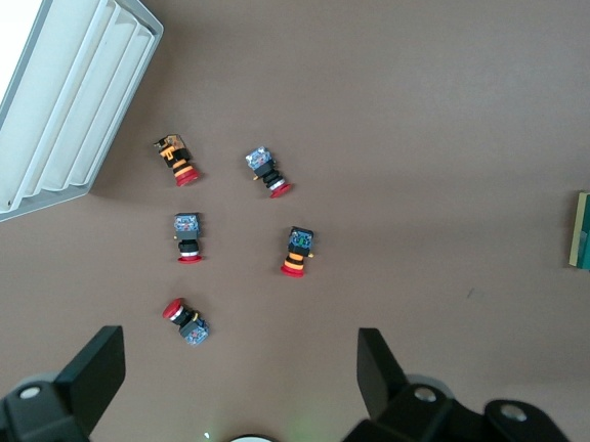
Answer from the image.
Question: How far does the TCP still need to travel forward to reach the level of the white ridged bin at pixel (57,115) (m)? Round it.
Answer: 0.27 m.

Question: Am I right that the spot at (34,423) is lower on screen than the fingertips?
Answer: Yes.

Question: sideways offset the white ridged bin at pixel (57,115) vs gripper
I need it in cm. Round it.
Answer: 21 cm to the left.

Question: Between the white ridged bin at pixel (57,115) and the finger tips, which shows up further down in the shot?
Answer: The finger tips.

